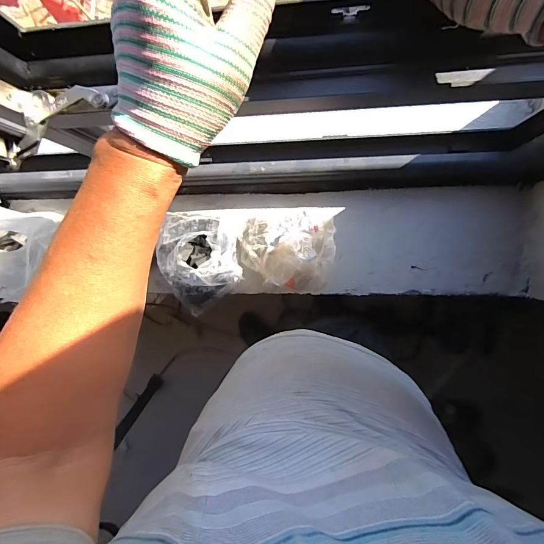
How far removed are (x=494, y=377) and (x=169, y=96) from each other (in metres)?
1.422

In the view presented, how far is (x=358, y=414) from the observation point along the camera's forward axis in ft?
1.142

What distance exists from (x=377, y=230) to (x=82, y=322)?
1.818 ft

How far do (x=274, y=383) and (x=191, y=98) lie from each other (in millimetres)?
283

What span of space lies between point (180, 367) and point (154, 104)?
58.44 inches

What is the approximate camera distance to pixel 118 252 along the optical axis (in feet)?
0.750

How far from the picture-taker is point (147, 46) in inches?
7.45

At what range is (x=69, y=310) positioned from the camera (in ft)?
0.734

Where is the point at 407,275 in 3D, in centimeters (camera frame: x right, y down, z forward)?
(25.7, 0.6, 65.9)

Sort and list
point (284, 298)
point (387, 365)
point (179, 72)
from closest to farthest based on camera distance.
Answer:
point (179, 72) < point (387, 365) < point (284, 298)

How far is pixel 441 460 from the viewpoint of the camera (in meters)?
0.327

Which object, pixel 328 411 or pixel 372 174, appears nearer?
pixel 328 411

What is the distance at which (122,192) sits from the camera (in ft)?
0.722

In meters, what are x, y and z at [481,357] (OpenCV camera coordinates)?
(0.789, 0.320, 1.312)

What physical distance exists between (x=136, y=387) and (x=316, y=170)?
1.267 metres

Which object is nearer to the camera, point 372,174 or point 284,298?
point 372,174

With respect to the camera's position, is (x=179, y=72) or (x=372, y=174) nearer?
(x=179, y=72)

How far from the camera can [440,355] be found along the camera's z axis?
131.0 cm

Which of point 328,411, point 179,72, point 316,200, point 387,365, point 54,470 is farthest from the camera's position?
point 316,200

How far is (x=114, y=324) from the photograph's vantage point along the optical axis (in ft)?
0.794

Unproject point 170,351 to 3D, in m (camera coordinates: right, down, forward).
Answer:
(-0.445, 0.349, 1.528)

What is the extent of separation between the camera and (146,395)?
4.881 feet

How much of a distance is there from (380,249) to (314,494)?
1.629 feet
